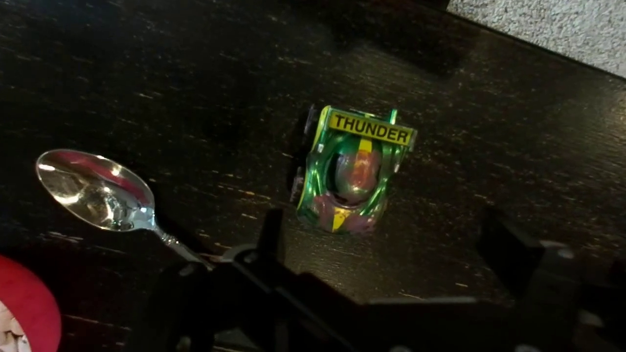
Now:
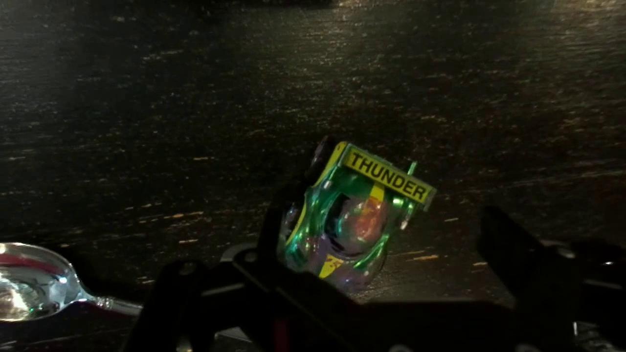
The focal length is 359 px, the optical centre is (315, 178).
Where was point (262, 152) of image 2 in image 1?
hidden
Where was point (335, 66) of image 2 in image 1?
[426, 126]
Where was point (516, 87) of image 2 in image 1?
[562, 202]
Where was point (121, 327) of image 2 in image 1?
[168, 262]
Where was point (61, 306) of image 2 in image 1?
[134, 228]
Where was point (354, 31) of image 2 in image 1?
[453, 104]
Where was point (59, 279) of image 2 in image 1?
[141, 208]
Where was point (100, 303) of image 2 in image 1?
[163, 238]
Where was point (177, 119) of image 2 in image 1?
[283, 116]
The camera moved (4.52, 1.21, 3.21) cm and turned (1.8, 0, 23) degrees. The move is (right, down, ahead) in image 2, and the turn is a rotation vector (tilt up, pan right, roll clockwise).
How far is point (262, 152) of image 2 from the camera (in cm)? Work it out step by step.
Match in image 1: hidden, so can't triangulate
Depth ≈ 21.4 cm
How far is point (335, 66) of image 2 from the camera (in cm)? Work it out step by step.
Match in image 1: (426, 126)
Lens distortion: small
Without the rotation = (426, 126) rotated by (-1.8, 0, -23) degrees = (399, 98)
Shift in x = 399 - 335 = 64 px
Pixels from centre = 399 - 315 = 84 px
Depth = (focal length × move right - pixels from centre × move ahead) / shift = (359 × 4.52 - 84 × 3.21) / 64 = (1622.68 - 269.64) / 64 = 1353.04 / 64 = 21.1 cm
